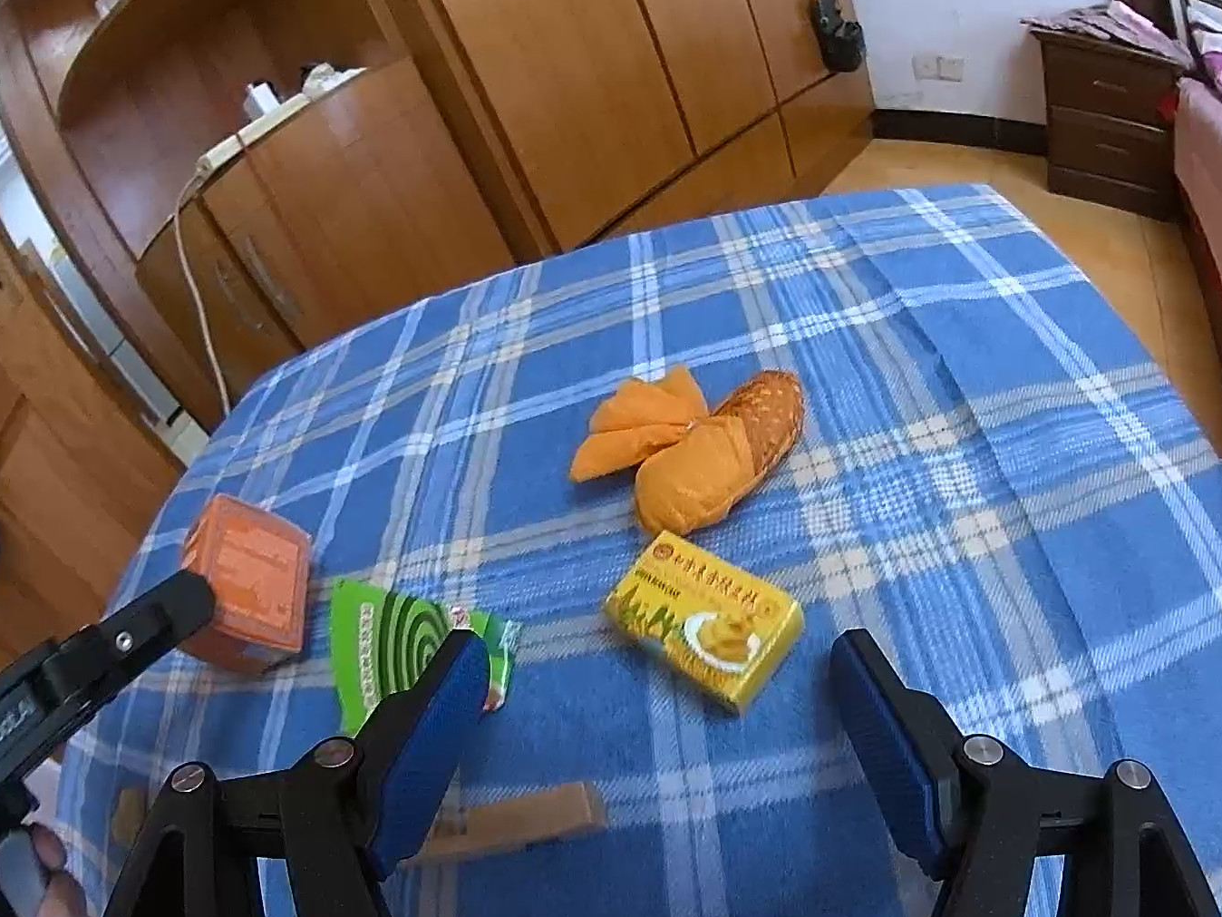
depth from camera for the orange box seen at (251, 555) Roughly 15.4 centimeters.
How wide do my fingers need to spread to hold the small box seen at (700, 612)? Roughly 2.7 centimeters.
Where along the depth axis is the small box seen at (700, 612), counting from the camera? Roughly 12.3 centimeters.
